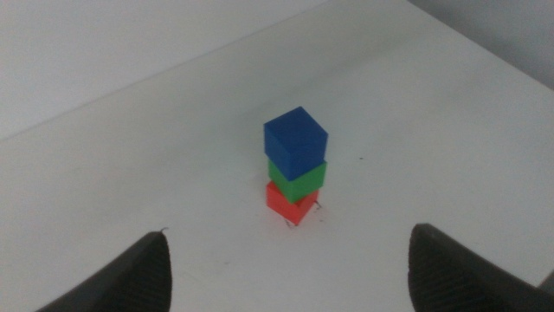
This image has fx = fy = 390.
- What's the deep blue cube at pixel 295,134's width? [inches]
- ~2.8 inches
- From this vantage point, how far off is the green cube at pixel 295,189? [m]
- ~0.458 meters
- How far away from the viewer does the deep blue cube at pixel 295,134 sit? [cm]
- ~41.4 centimeters
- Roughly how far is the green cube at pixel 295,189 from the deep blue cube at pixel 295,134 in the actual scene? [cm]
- ~7.6 centimeters
